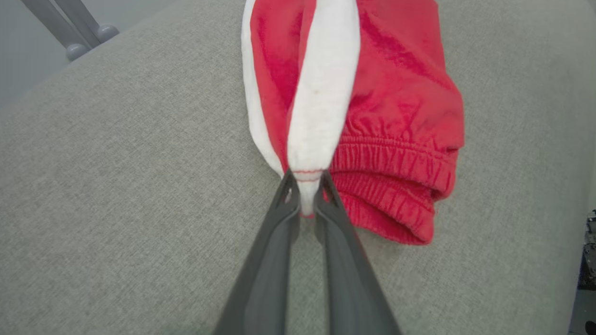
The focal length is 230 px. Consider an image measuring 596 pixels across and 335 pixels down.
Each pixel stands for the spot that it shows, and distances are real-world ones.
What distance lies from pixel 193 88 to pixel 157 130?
46 millimetres

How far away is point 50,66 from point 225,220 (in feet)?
1.833

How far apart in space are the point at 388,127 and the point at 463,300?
0.115 metres

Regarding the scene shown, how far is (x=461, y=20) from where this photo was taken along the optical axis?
0.820ft

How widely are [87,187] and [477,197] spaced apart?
0.880ft

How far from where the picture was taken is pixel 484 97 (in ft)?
0.657

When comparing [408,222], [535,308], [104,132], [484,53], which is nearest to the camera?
[408,222]

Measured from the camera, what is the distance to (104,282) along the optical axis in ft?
0.416

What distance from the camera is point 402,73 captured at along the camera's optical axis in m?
0.134

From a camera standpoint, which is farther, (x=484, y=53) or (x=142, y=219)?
(x=484, y=53)

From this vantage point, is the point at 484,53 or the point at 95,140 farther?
the point at 484,53

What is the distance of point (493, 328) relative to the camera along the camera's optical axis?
132 mm

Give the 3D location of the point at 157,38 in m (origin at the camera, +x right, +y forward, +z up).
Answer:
(-0.142, 0.227, 0.131)

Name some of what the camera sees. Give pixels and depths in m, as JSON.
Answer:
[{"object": "elastic waistband", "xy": [399, 173], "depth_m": 0.114}]

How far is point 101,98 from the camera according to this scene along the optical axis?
18.8 centimetres

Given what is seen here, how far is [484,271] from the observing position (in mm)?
143

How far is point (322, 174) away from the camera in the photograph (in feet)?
0.295

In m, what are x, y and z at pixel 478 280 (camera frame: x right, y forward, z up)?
(0.112, 0.141, -0.071)
